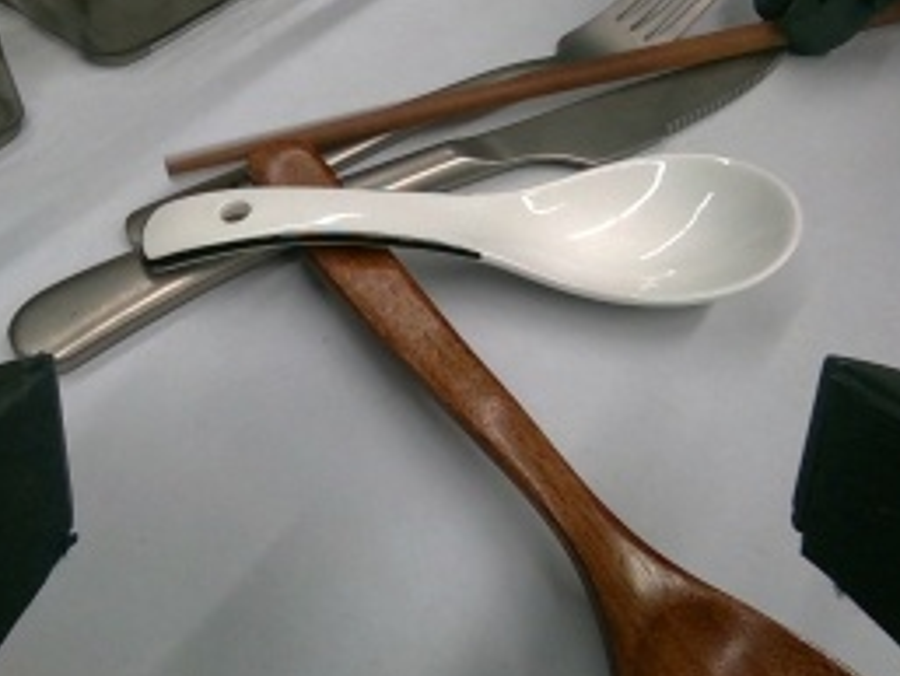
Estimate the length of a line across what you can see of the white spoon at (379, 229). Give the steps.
Actual span ~ 13.3 cm
Edges: (145, 229), (800, 229)
Span in pixels = 800 - 145 = 655 px
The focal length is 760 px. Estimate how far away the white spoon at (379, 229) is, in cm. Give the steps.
Depth = focal length * actual span / span in pixels = 760 * 13.3 / 655 = 15.4 cm
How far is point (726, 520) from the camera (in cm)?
13.7
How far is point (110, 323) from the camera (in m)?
0.15
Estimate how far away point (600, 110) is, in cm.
20.1
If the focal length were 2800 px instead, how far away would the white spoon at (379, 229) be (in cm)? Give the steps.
Depth = focal length * actual span / span in pixels = 2800 * 13.3 / 655 = 56.9 cm
